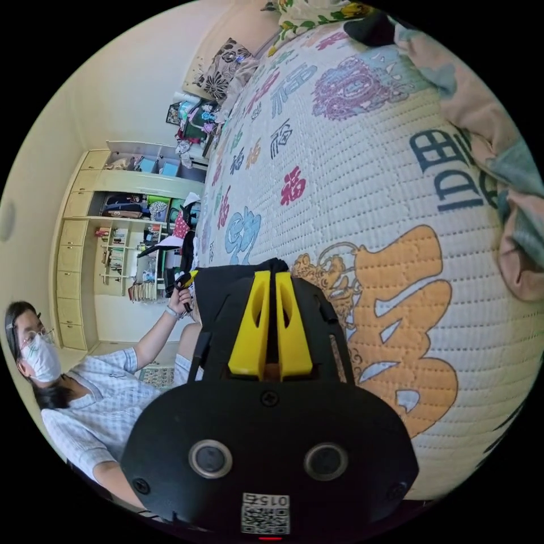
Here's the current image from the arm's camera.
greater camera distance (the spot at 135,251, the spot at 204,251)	the spot at 135,251
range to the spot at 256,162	23.3 cm
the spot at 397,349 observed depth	7.1 cm
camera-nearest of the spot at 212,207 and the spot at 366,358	the spot at 366,358
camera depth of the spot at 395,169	7.0 cm
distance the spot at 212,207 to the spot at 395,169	56.6 cm
